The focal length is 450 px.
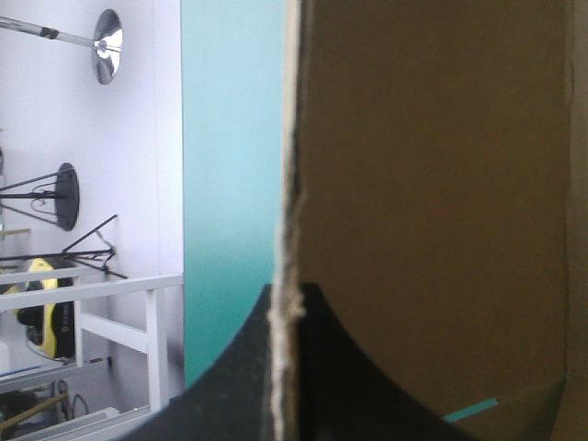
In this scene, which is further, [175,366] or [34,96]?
[34,96]

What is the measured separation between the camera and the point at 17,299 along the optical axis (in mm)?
1728

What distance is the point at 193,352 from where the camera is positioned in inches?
22.26

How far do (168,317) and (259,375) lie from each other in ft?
7.614

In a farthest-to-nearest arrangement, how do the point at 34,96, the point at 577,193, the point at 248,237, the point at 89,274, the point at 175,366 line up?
the point at 34,96
the point at 89,274
the point at 175,366
the point at 248,237
the point at 577,193

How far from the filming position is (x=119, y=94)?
8.739 feet

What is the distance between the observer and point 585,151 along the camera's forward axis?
10.25 inches

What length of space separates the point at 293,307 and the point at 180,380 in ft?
7.693

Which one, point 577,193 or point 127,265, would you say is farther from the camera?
point 127,265

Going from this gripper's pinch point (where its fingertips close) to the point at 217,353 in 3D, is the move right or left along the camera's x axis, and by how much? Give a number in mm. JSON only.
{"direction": "left", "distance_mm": 86}

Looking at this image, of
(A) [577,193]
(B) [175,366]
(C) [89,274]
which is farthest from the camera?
(C) [89,274]

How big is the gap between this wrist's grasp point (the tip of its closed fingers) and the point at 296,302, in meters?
0.018

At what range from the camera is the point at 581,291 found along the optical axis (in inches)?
10.19

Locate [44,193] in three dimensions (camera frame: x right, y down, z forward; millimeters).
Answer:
(-1874, -34, 3496)

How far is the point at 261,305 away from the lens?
4.01 inches

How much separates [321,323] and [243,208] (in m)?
0.400

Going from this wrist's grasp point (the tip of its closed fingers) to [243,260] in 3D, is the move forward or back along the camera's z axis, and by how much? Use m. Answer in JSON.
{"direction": "forward", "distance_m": 0.368}

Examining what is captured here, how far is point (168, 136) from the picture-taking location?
2.258 meters

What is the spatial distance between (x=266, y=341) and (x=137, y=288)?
2.133 meters

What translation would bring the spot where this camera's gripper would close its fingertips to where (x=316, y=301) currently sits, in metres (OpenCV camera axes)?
(0.004, -0.008, -0.016)

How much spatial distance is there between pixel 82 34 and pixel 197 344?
3008mm

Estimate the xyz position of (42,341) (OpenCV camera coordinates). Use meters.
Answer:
(-1.681, 0.975, 3.116)

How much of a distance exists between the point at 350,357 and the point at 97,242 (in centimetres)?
314.7

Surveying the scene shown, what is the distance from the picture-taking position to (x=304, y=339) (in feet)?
0.293

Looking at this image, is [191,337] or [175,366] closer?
[191,337]

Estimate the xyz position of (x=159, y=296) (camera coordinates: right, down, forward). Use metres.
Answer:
(-0.626, 0.471, 2.179)

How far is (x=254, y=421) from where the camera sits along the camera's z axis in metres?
0.062
